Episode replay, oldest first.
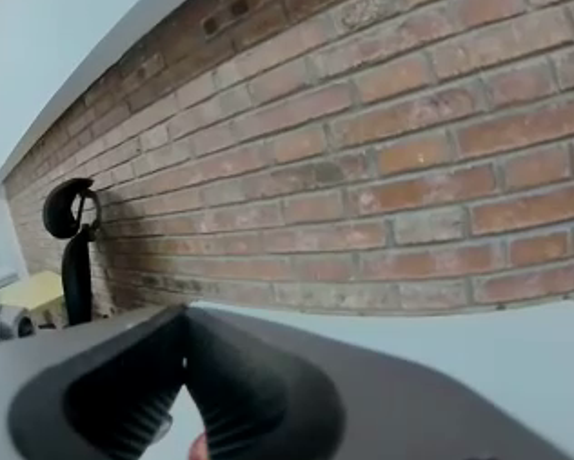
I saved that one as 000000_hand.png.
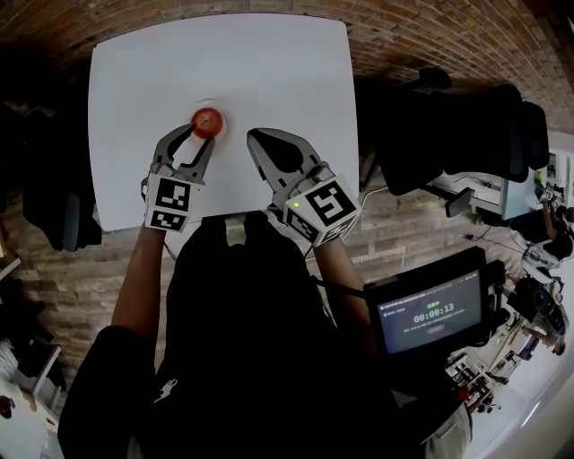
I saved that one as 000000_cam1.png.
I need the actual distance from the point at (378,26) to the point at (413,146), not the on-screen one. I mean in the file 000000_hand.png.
18.5 centimetres

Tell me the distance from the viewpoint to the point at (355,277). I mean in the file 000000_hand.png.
51.3 centimetres

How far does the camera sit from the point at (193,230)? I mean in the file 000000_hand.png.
63.0 centimetres

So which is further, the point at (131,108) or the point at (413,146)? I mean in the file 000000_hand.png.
the point at (131,108)

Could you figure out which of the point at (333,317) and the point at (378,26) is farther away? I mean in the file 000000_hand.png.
the point at (333,317)

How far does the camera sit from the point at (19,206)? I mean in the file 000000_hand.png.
120.9 centimetres

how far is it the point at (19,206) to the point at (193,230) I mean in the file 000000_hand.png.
156.3 centimetres

